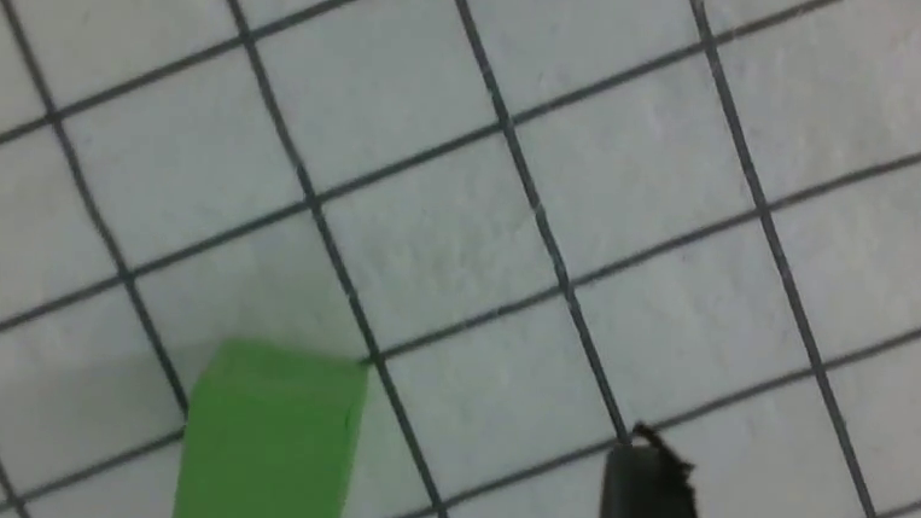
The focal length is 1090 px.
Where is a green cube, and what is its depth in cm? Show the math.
Position in the image: (278, 400)
Endpoints: (185, 434), (350, 466)
Size in pixels = sqrt((350 - 185)**2 + (466 - 434)**2) = 168 px
Physical size ~ 3.6 cm
Distance from the camera = focal length * physical size / size in pixels = 1090 * 3.6 / 168 = 23.4 cm
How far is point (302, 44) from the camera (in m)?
0.250
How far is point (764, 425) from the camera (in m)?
0.261
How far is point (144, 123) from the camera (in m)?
0.254
